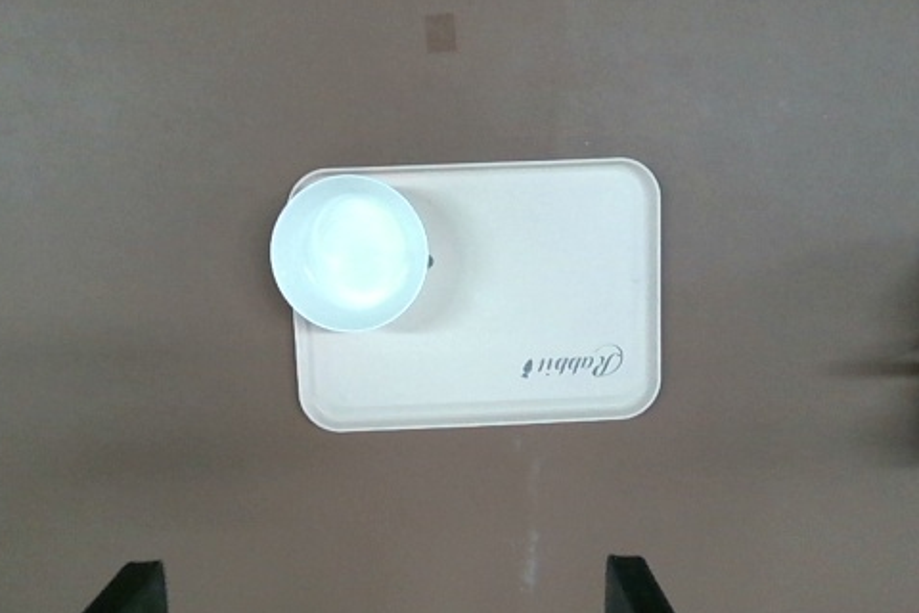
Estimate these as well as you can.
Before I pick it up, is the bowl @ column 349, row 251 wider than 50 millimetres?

yep

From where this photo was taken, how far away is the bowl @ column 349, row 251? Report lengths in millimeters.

597 millimetres

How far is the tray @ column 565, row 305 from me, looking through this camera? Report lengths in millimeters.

623 millimetres

